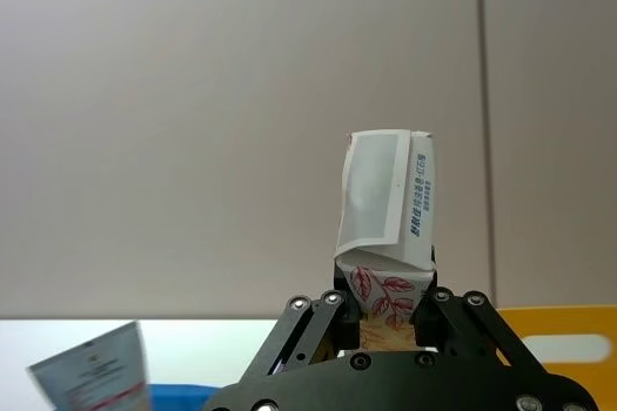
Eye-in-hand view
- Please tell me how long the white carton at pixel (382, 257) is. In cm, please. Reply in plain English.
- Somewhere around 6.8cm.
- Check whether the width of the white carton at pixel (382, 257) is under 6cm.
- Yes
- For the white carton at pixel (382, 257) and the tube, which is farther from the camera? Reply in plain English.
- I think the tube.
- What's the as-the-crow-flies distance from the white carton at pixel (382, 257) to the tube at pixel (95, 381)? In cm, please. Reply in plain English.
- The distance is about 29.1cm.
